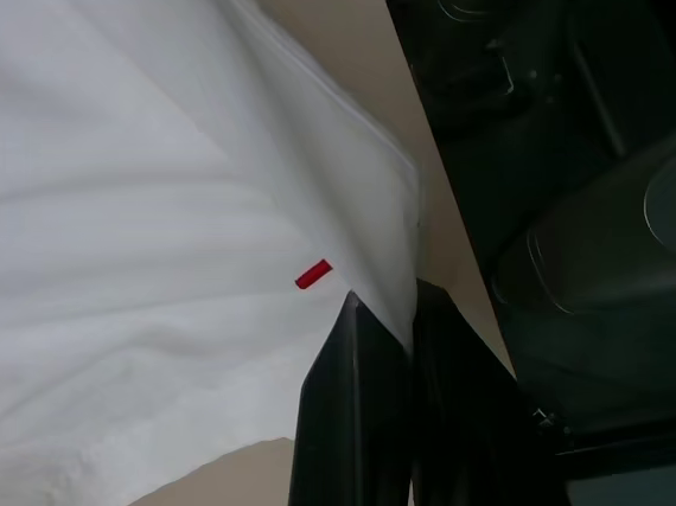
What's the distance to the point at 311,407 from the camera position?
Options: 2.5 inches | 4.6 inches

2.5 inches

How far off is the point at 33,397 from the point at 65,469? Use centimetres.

2.8 centimetres

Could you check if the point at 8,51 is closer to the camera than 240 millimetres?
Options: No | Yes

Yes

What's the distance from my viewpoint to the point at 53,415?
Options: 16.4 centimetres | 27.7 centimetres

16.4 centimetres

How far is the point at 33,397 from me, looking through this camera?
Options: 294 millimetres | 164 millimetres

164 millimetres

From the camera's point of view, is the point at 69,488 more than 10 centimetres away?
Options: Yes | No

Yes

